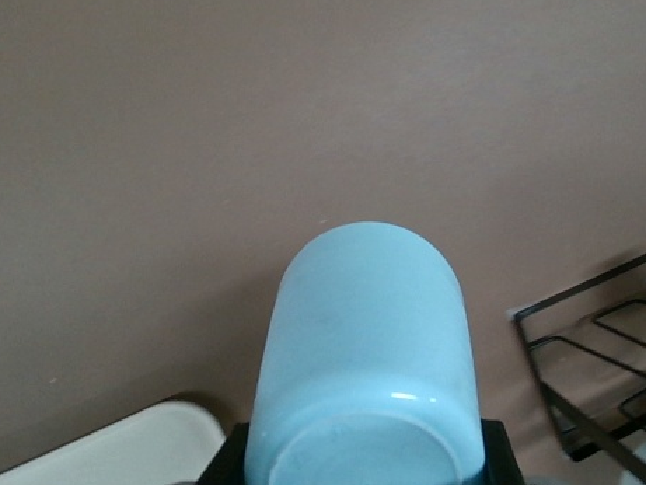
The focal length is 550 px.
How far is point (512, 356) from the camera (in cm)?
42.3
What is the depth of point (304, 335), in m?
0.14
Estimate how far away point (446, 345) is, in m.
0.14
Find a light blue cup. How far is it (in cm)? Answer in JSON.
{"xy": [363, 468], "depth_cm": 12.3}
